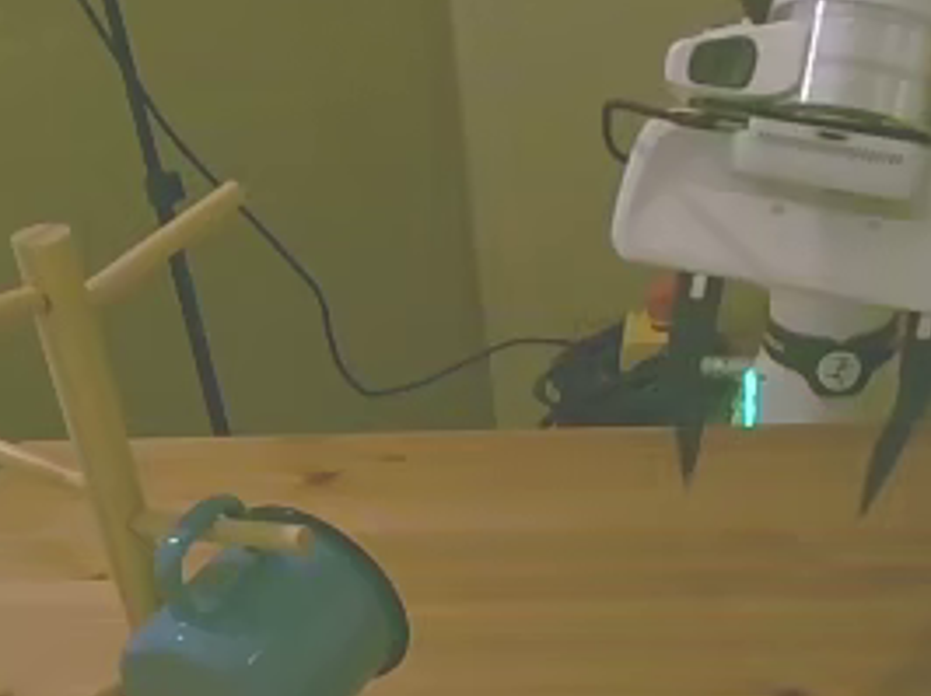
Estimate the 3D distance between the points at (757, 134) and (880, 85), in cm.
6.0
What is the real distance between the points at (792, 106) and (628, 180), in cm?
8.4
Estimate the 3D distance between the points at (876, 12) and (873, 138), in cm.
5.4
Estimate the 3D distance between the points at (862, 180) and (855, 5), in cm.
7.6
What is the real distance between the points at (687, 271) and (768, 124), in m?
0.077
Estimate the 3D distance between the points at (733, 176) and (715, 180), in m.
0.008
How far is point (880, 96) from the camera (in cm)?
61.2
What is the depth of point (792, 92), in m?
0.621
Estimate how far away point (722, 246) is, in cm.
65.4
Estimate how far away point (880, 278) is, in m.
0.641
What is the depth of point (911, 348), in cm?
64.8
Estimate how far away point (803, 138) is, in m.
0.634
